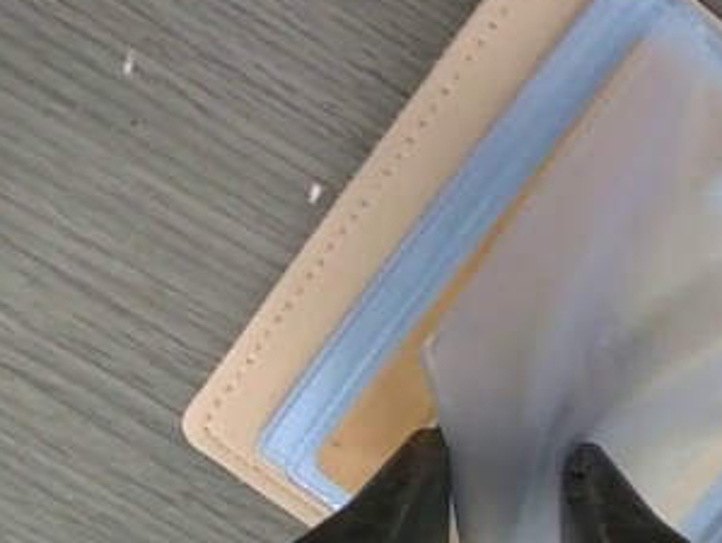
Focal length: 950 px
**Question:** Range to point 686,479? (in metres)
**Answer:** The distance from the camera to point 686,479 is 0.146 metres.

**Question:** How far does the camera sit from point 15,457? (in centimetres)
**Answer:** Relative to the camera, point 15,457 sits at a depth of 16.8 centimetres.

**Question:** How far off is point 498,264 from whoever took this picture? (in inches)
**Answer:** From the viewpoint of this photo, point 498,264 is 5.8 inches away.

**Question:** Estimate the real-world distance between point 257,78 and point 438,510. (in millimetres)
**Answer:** As the crow flies, point 257,78 to point 438,510 is 72 millimetres.

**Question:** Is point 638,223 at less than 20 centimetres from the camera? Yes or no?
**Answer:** yes

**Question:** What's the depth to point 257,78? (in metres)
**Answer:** Measured from the camera, point 257,78 is 0.153 metres away.

